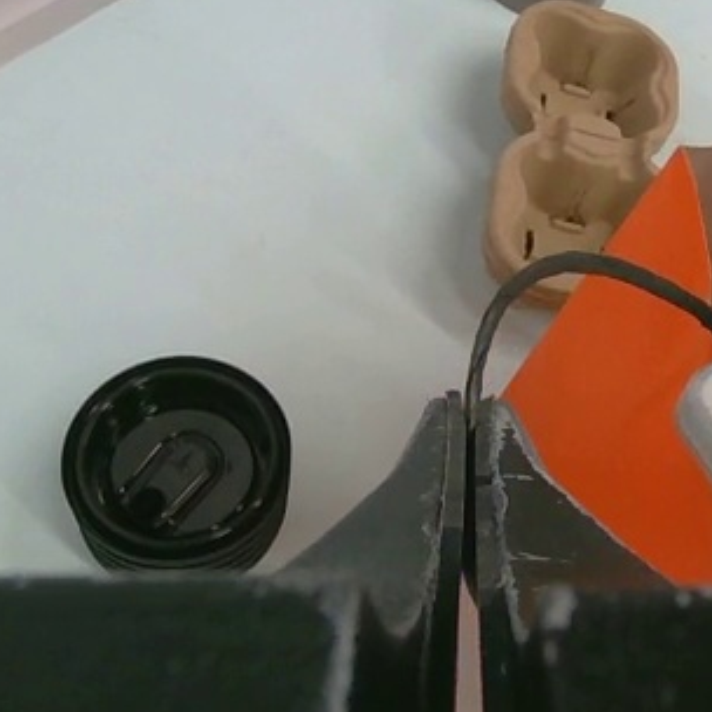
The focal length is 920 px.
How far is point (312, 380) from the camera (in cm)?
47.1
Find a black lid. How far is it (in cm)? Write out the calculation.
Pixel: (179, 448)
Opposite edges: (62, 462), (289, 462)
Size in the image = 289 - 62 = 227 px
True size ≈ 8.9 cm
Depth = focal length · true size / size in the image = 920 · 8.9 / 227 = 36.1 cm
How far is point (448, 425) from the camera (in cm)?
13.0
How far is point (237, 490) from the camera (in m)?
0.388
